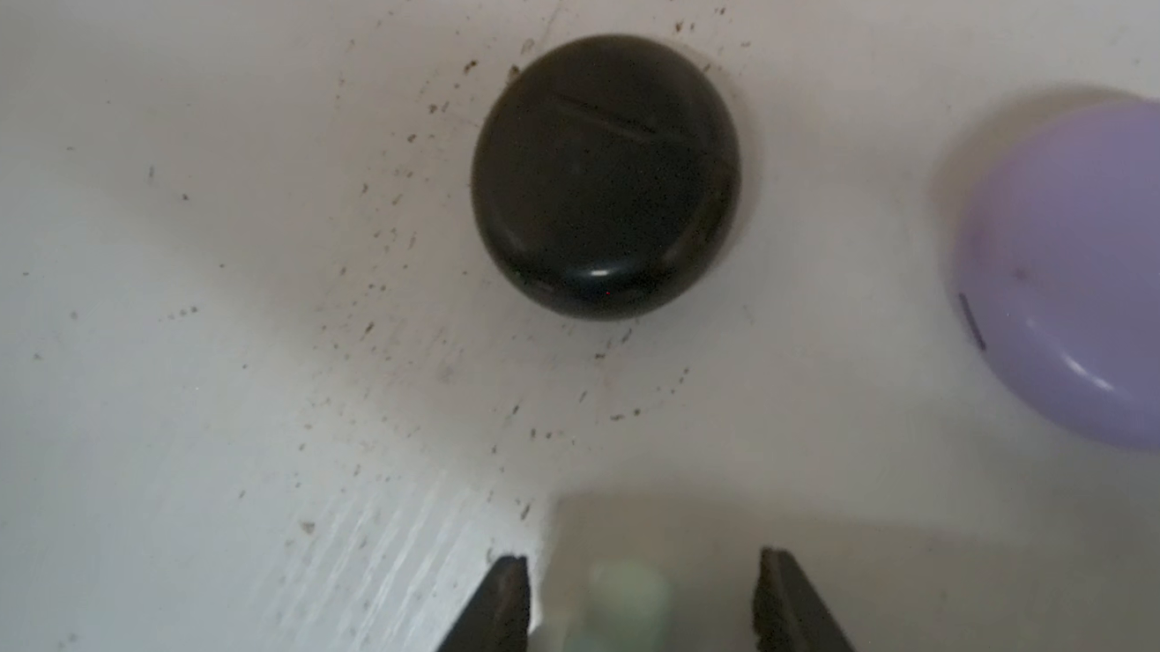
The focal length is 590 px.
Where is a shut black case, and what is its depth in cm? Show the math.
Location: (606, 177)
Edge pixels: (606, 34), (606, 320)
Span in pixels = 320 - 34 = 286 px
Real span ≈ 4.8 cm
Depth = focal length · real span / span in pixels = 590 · 4.8 / 286 = 9.9 cm
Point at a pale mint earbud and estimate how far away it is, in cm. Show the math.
Location: (615, 643)
Edge pixels: (561, 639), (670, 648)
Span in pixels = √((670 - 561)² + (648 - 639)²) = 109 px
Real span ≈ 1.8 cm
Depth = focal length · real span / span in pixels = 590 · 1.8 / 109 = 9.7 cm
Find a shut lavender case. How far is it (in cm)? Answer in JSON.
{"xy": [1158, 272], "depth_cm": 8.1}
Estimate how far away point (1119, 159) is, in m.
0.086
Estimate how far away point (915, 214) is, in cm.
10.8
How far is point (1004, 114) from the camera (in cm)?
10.9
